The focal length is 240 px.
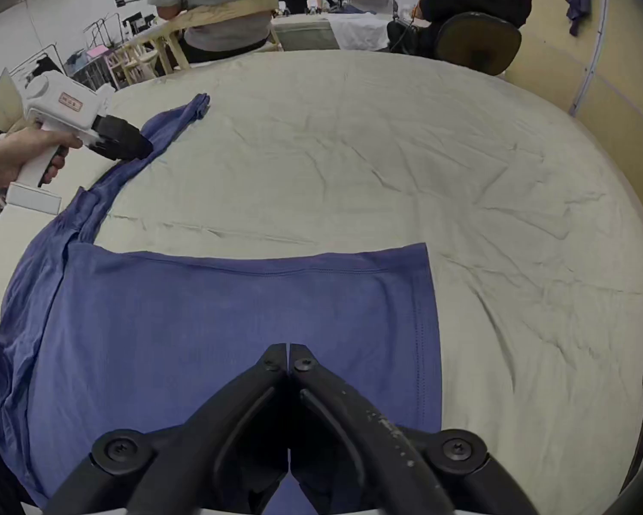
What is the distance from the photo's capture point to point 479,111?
35.0 cm

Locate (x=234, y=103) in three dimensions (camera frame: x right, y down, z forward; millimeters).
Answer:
(-151, -276, 360)

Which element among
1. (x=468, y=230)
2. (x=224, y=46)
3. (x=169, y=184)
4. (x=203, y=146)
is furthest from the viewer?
(x=224, y=46)

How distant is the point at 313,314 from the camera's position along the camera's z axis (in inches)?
6.82

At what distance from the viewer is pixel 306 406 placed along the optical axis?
0.074 meters

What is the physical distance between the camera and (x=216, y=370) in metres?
0.151

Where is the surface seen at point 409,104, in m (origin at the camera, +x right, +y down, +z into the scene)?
(0.156, -0.253, 0.342)

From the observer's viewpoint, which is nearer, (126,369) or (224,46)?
(126,369)

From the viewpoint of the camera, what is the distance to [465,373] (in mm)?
147

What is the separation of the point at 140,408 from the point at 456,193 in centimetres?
35.5

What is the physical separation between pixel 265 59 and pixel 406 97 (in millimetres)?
445

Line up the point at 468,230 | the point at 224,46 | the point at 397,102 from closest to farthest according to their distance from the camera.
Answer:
the point at 468,230, the point at 397,102, the point at 224,46

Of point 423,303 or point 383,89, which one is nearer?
point 423,303

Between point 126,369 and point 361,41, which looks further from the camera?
point 361,41

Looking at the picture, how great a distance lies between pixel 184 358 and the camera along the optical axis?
0.154 m

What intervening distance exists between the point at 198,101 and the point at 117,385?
0.447m

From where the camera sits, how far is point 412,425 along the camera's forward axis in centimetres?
13.2

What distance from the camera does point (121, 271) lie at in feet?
0.623

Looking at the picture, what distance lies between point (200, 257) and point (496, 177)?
350 millimetres

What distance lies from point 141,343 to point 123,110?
0.700 m

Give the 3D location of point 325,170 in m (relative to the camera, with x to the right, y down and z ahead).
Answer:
(0.006, -0.094, 0.252)

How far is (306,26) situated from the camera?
1.089 metres

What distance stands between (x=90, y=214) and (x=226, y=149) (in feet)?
0.718
